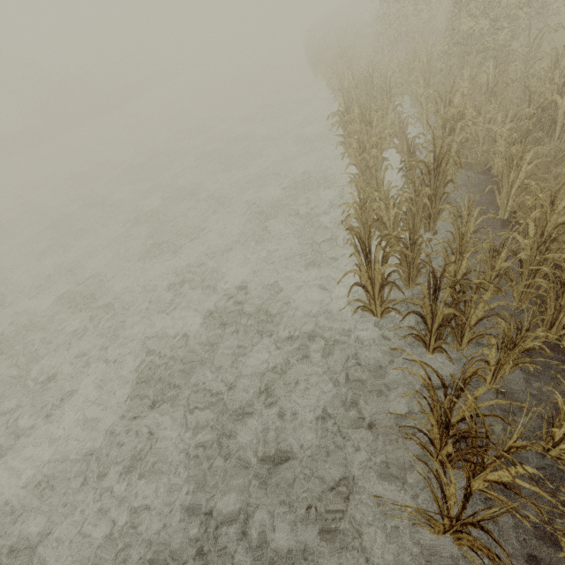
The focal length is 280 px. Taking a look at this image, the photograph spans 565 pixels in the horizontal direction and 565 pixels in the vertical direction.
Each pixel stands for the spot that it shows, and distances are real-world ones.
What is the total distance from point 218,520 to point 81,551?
183 centimetres

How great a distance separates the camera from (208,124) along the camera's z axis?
18219 millimetres

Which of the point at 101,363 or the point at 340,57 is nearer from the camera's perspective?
the point at 101,363

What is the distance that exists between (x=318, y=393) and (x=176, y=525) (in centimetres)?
237

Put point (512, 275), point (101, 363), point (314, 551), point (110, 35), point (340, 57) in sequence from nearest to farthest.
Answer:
point (314, 551) → point (512, 275) → point (101, 363) → point (340, 57) → point (110, 35)

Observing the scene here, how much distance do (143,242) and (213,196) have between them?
2832 mm

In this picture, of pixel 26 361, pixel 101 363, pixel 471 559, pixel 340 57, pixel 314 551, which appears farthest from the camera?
pixel 340 57

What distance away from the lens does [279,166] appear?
407 inches

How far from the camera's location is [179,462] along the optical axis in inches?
156

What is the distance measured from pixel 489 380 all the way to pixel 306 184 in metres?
7.09

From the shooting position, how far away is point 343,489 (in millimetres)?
3250

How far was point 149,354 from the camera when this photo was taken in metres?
5.52

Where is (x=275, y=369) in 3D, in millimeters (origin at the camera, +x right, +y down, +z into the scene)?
(-107, 1403, 4559)

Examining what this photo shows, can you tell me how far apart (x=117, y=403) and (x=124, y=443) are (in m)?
0.81

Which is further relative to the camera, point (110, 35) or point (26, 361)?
point (110, 35)

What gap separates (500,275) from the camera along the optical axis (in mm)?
3771

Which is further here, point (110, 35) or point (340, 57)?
point (110, 35)

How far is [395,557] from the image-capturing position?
2771 millimetres

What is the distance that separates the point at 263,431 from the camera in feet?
12.9

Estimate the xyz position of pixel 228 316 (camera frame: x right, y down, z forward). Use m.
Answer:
(-1.09, 0.68, 5.67)

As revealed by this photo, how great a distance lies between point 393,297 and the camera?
4910 millimetres

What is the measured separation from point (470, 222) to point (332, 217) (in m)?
3.42
